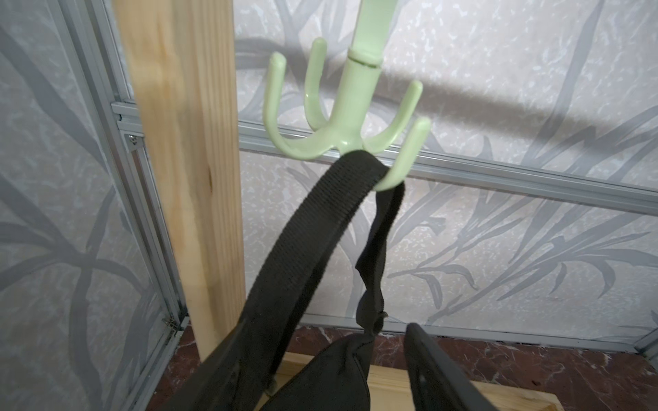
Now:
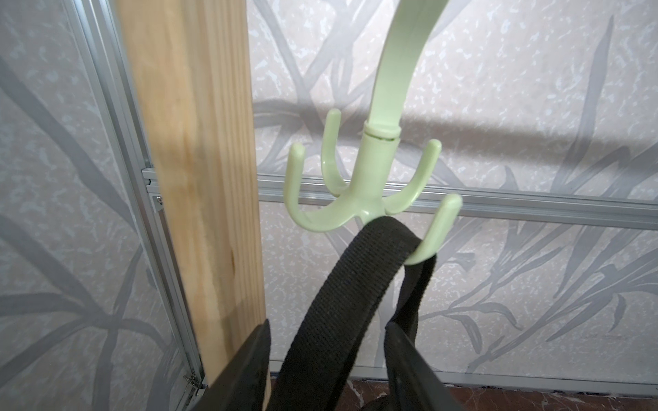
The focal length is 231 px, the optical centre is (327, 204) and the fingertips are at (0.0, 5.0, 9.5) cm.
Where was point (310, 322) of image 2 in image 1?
[283, 239]
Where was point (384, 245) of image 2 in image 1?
[357, 171]
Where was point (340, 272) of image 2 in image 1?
[315, 196]
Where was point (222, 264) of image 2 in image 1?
[199, 177]
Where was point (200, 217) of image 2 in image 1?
[177, 121]
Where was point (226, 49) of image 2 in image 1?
out of view
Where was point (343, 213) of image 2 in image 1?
[322, 143]
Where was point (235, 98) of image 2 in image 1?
[214, 7]
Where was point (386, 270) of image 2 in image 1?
[357, 191]
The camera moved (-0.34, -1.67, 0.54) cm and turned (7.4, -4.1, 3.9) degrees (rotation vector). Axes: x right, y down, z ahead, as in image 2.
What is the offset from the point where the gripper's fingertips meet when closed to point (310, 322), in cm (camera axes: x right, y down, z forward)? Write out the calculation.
Match in image 1: (283, 239)
Lens distortion: small, but non-square pixels can throw off triangulation
Depth by eye ≈ 9.3 cm
Right of the camera ≈ -0.7 cm
Down from the camera ≈ 4.4 cm
From the fingertips = (right, down, depth) - fingertips = (-0.7, 4.4, 9.3) - (0.0, 5.0, 9.5) = (-0.7, -0.6, -0.2) cm
Between the fingers? yes
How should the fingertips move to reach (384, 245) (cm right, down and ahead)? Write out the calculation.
Match in image 1: (357, 171)
Lens distortion: small, but non-square pixels can throw off triangulation
Depth by eye ≈ 9.0 cm
Right of the camera = (x - centre x) × depth / focal length = (384 - 327) × 9.0 / 231 = 2.2 cm
Down from the camera = (y - centre y) × depth / focal length = (245 - 204) × 9.0 / 231 = 1.6 cm
From the fingertips = (right, down, depth) - fingertips = (2.2, 1.6, 9.0) - (0.0, 5.0, 9.5) = (2.2, -3.4, -0.5) cm
Between the fingers? no
